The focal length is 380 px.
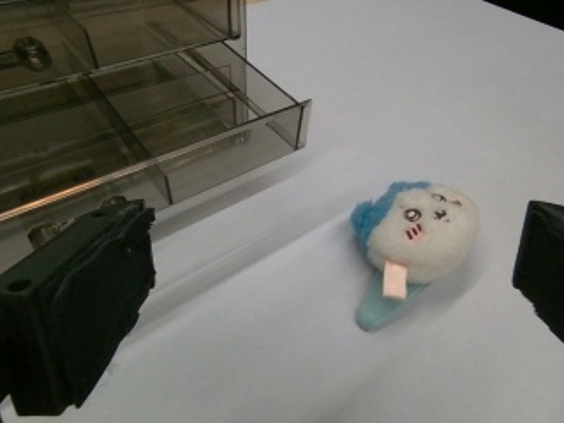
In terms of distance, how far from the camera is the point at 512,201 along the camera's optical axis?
235 millimetres

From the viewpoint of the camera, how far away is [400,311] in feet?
0.59

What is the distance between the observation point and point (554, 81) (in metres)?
0.36

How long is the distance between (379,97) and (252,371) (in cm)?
24.3

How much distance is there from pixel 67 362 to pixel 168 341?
0.354ft

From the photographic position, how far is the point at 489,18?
18.47 inches

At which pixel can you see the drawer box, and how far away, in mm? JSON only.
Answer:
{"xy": [94, 113], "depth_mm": 197}

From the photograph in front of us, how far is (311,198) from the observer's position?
0.23 m

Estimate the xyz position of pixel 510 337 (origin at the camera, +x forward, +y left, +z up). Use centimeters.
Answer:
(17.2, -10.7, -5.9)

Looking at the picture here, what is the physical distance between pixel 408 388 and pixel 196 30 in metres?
0.20

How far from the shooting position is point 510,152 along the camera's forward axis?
27.2 centimetres

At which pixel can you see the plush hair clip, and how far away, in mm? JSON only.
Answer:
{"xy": [411, 242], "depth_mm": 173}

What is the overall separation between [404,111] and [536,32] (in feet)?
0.96

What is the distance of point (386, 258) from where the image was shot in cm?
17.4

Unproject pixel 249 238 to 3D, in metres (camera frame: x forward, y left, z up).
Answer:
(0.206, 0.017, -0.015)

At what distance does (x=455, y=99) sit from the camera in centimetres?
32.1

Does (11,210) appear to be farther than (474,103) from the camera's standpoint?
No

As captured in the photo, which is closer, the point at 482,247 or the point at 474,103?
the point at 482,247

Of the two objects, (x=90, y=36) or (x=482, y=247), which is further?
(x=482, y=247)
